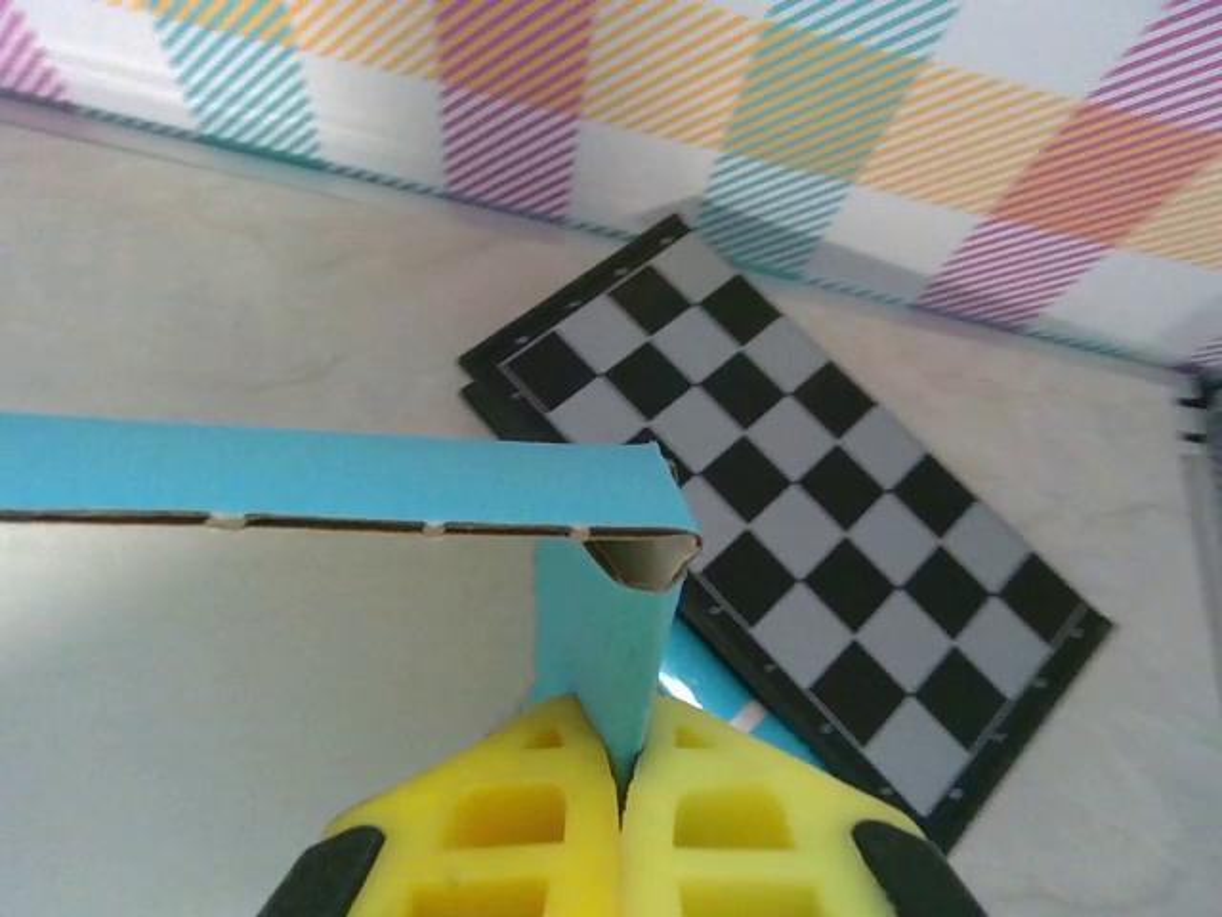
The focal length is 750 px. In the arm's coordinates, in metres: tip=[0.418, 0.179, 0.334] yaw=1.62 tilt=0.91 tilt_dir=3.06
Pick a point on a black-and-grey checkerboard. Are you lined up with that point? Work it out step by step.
Black-and-grey checkerboard: pixel (802, 516)
Going straight down, the gripper lands at: (516, 795)
Gap right in the picture: about 0.151 m
Gap up in the picture: about 0.141 m
Picture right, in the arm's axes = (cos(yaw), sin(yaw)) = (cos(1.62), sin(1.62)) = (-0.049, 0.999)
Picture up, in the arm's axes = (-sin(yaw), cos(yaw)) = (-0.999, -0.049)
Move = gap right * picture right + gap up * picture up = 0.151 * (-0.049, 0.999) + 0.141 * (-0.999, -0.049) = (-0.148, 0.144) m
Goal = tip + move = (0.418, 0.179) + (-0.148, 0.144) = (0.270, 0.323) m
Distance to move = sqrt((-0.148)^2 + 0.144^2) = 0.206 m
Lined up (within 0.02 m)? 0.206 >= 0.02, so no
